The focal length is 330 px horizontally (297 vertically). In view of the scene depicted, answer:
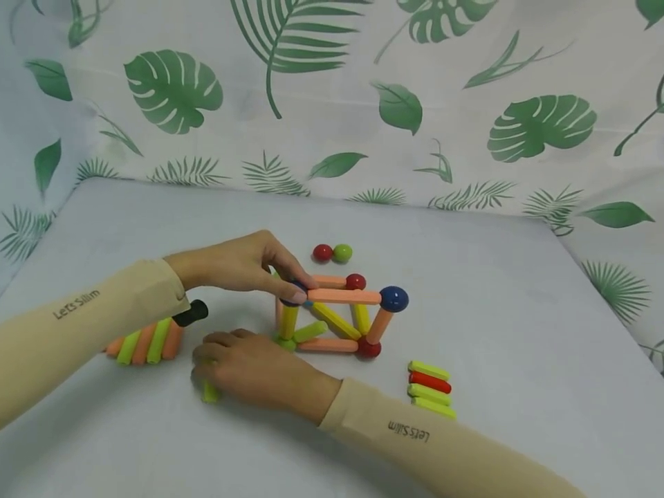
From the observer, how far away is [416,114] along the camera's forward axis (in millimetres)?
556

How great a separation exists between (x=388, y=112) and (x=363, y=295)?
33.6cm

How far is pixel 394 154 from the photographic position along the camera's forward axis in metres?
0.622

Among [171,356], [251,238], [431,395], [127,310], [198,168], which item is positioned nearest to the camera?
[127,310]

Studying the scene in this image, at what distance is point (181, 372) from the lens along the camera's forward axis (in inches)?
16.25

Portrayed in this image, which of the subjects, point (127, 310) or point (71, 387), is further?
point (71, 387)

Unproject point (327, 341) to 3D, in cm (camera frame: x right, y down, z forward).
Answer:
(-0.7, 14.1, 46.3)

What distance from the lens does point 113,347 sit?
0.399 m

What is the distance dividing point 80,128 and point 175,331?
0.441m

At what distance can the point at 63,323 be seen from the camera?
23.5cm

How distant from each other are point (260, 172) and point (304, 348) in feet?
1.248

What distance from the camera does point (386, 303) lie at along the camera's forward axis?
0.405 m

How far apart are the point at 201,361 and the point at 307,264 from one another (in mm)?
259

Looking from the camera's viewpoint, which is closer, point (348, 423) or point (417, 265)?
point (348, 423)

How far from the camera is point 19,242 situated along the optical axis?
43.9cm

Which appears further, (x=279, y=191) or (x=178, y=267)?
(x=279, y=191)

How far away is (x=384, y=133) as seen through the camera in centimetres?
58.0

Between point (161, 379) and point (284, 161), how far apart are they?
0.456 meters

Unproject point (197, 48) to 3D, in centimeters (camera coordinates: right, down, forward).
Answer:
(-18.7, -31.2, 44.5)

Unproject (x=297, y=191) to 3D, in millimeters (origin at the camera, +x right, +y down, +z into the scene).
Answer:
(-74, -136, 707)

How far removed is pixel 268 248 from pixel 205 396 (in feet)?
0.736

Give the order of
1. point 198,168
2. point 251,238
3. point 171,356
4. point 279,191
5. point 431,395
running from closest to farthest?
point 251,238 < point 171,356 < point 431,395 < point 198,168 < point 279,191

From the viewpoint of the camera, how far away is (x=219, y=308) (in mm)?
470
